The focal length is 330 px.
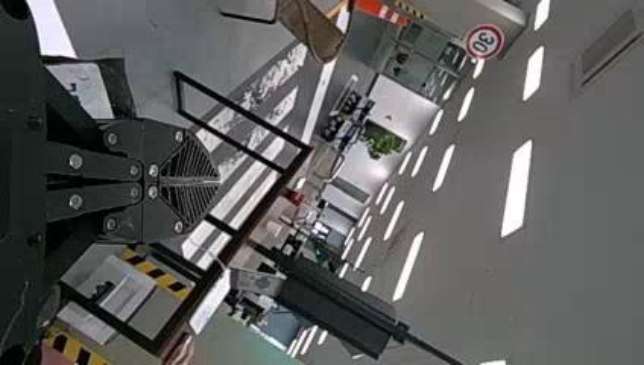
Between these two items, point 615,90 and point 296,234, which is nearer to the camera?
point 615,90

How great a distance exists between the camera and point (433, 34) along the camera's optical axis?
9.814 metres

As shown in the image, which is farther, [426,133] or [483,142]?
[426,133]

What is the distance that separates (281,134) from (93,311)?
1.153 m

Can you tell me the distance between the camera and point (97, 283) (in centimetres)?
214.9

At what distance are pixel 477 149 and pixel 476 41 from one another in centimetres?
176.2

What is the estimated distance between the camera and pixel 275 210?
5.609 ft

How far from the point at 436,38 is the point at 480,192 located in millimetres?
7271

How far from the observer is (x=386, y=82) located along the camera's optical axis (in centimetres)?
989.5

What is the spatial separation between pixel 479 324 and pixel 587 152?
165.6cm

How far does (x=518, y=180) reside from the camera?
340.2cm

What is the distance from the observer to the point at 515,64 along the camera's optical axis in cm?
578.7

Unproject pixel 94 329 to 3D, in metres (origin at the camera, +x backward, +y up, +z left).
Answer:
(-1.932, -0.879, 1.350)

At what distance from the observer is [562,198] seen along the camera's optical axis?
2.601m

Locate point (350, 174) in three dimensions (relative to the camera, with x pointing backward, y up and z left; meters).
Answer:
(-10.117, 0.221, -0.850)

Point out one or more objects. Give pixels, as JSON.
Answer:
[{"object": "white label", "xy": [82, 87]}]

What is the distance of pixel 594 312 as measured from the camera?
1810mm

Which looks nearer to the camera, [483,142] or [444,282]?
[444,282]
